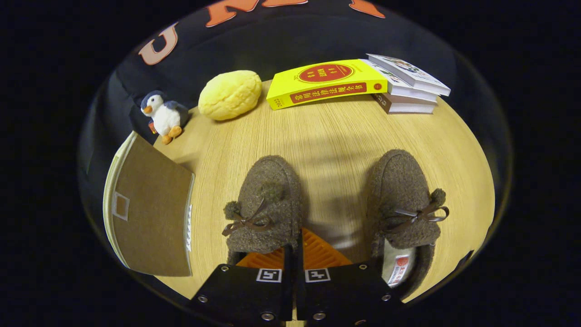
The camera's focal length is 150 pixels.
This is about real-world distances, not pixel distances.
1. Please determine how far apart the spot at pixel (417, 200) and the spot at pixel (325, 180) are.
About 12.7cm.
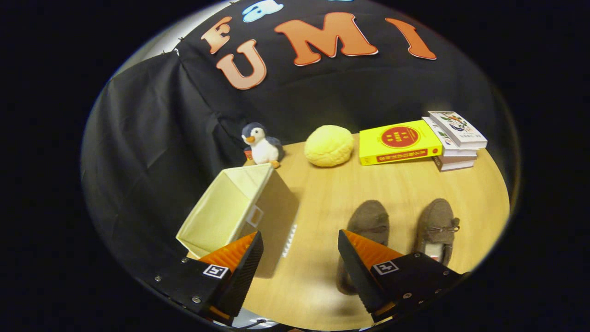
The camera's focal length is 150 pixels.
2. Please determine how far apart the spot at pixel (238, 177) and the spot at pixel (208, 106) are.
About 79.4cm.
